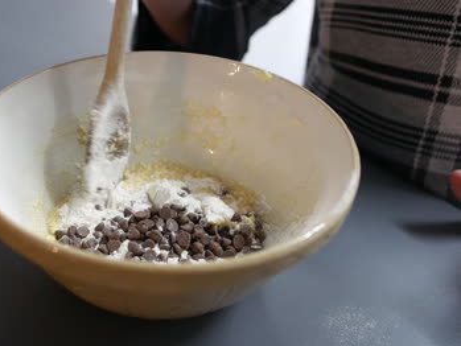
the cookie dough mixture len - 0.158 meters
